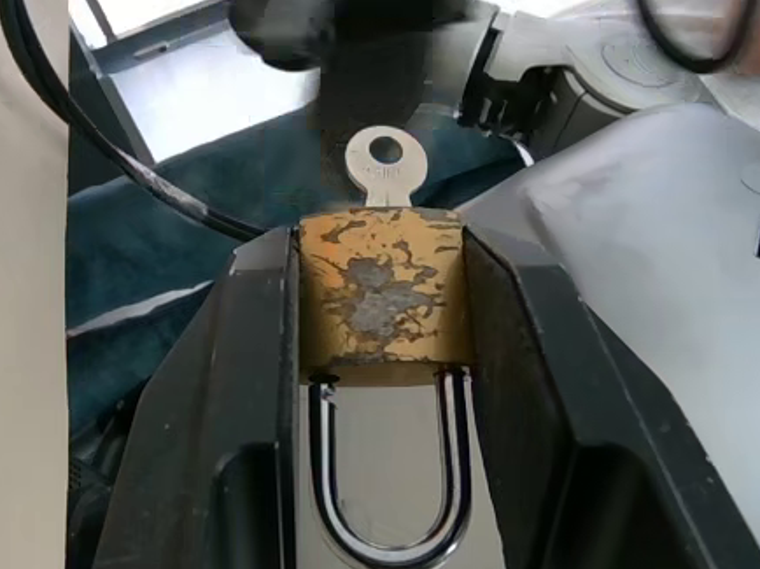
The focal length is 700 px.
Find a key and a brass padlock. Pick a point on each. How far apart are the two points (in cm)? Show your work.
Key: pixel (380, 170), depth ≈ 11.2 cm
Brass padlock: pixel (377, 288), depth ≈ 9.2 cm
Gap in the image plane ≈ 1.7 cm
Depth gap = 11.2 − 9.2 = 2.0 cm
Distance = √(gap in the image plane² + depth gap²) = √(1.7² + 2.0²) = 2.6 cm
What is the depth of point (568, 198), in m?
0.257
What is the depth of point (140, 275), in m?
0.802
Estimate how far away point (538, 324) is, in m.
0.071
